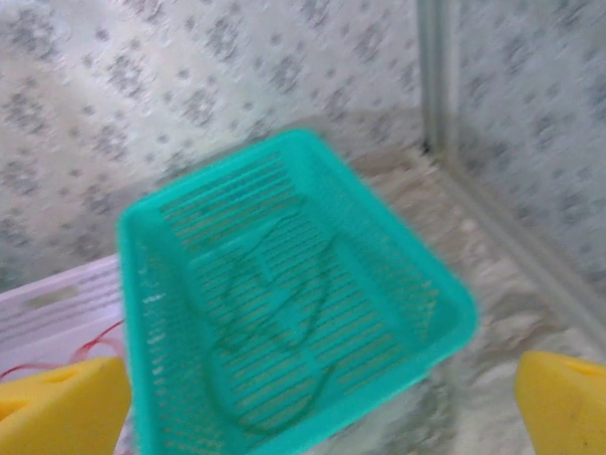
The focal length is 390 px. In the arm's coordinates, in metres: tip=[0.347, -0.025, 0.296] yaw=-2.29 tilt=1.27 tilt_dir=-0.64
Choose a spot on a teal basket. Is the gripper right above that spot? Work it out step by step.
Teal basket: pixel (287, 305)
Going straight down, the gripper lands: below the image
Offset right in the image ≈ -0.105 m
Offset up in the image ≈ 0.220 m
Image right, in the arm's axes = (cos(yaw), sin(yaw)) = (cos(-2.29), sin(-2.29)) = (-0.659, -0.752)
Image up, in the arm's axes = (-sin(yaw), cos(yaw)) = (0.752, -0.659)
Move = offset right × image right + offset up × image up = -0.105 × (-0.659, -0.752) + 0.220 × (0.752, -0.659) = (0.235, -0.066) m
Goal = tip + move = (0.347, -0.025) + (0.235, -0.066) = (0.582, -0.091) m
Distance to move = √(0.235² + (-0.066)²) = 0.244 m
Lined up (within 0.02 m)? 0.244 ≥ 0.02, so no
